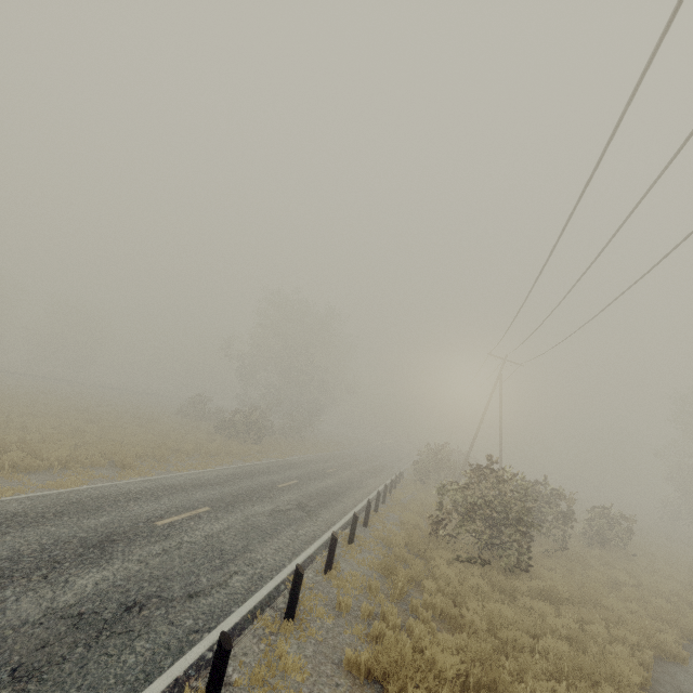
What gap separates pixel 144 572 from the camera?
269 inches

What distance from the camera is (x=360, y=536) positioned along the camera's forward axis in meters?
12.2

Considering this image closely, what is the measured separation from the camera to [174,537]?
28.1 ft

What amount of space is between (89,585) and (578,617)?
466 inches

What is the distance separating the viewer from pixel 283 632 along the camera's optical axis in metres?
6.39

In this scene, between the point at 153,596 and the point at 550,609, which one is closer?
the point at 153,596

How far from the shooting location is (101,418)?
73.7 feet

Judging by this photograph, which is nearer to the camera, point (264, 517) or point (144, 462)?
point (264, 517)

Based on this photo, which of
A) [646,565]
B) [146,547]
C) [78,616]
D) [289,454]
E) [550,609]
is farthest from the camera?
[289,454]

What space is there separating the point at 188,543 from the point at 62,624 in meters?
3.49

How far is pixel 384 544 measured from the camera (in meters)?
12.4

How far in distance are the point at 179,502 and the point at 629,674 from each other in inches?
469

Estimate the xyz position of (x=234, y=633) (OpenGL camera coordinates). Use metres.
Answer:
(-1.92, -4.93, -5.94)

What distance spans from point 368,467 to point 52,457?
883 inches

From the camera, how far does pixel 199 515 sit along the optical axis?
1031 cm

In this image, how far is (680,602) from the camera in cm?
1211

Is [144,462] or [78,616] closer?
[78,616]

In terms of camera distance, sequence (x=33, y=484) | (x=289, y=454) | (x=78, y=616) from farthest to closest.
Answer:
(x=289, y=454) > (x=33, y=484) > (x=78, y=616)

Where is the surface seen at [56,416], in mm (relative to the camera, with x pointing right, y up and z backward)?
(-17816, -4296, -21312)

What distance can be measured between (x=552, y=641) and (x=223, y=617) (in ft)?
23.0

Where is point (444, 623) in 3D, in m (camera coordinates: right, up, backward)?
(2.32, -6.55, -8.20)

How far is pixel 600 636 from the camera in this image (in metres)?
8.79
